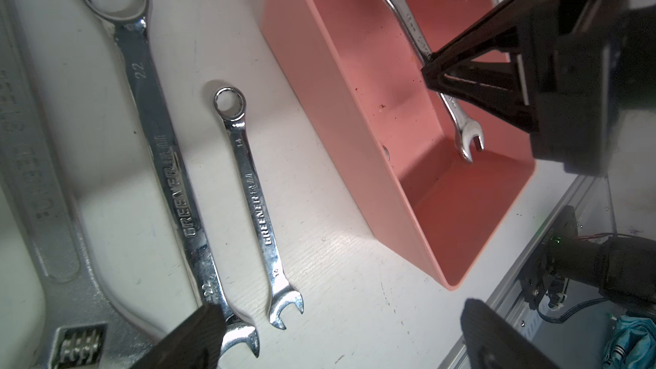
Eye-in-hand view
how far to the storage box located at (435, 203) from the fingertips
About 19.1 cm
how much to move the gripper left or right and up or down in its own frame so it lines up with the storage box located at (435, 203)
9.3 cm right, 5.8 cm down
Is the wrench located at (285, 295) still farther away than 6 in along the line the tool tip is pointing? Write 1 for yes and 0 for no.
0
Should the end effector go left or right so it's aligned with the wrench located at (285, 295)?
Left
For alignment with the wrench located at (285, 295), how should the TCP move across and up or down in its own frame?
4.7 cm left, 8.6 cm down
